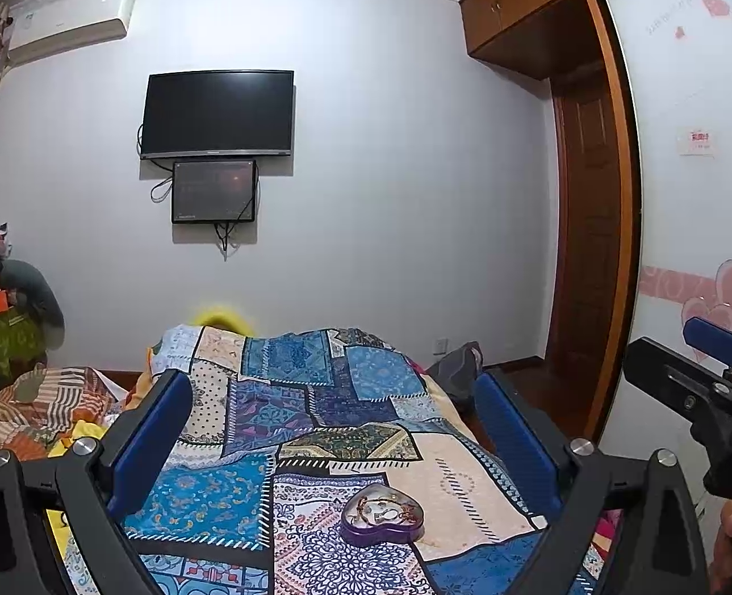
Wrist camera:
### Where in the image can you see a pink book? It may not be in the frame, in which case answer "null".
null

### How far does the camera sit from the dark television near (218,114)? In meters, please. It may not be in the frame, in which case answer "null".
1.34 m

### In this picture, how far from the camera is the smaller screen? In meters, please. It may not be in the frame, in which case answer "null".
1.42 m

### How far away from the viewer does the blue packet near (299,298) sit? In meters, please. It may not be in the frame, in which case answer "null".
null

